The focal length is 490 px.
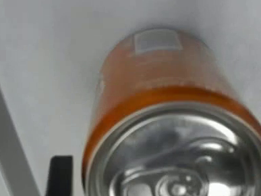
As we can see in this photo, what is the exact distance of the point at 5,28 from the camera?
23.0 cm

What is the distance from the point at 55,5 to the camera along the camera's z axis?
227mm

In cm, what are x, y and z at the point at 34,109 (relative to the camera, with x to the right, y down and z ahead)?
(-4.8, 0.6, 24.2)

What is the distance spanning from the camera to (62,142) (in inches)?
9.75

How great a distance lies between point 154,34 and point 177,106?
79 millimetres

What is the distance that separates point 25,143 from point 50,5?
71mm

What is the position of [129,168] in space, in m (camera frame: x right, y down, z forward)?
(0.000, 0.021, 0.148)

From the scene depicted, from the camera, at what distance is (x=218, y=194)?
0.15 metres

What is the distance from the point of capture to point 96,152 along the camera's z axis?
14.8 centimetres

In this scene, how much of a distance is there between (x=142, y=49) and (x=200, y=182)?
0.233 ft

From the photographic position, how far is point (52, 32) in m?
0.23

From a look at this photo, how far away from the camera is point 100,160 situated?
5.81 inches

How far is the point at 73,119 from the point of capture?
9.60 inches

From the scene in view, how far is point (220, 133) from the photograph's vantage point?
0.15 metres

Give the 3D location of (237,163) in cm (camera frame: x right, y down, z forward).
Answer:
(3.1, 1.9, 14.8)
